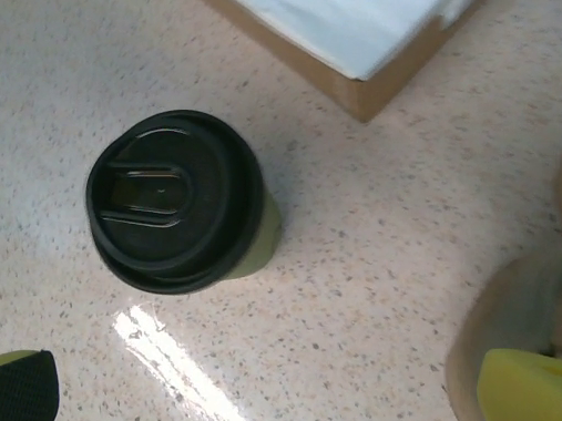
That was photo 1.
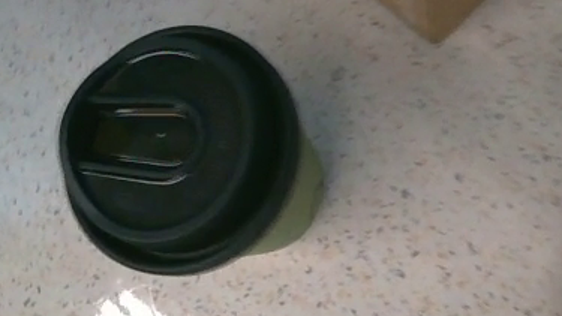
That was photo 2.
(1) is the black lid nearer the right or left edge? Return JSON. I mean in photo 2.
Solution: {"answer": "left"}
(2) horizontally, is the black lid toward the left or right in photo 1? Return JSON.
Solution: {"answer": "left"}
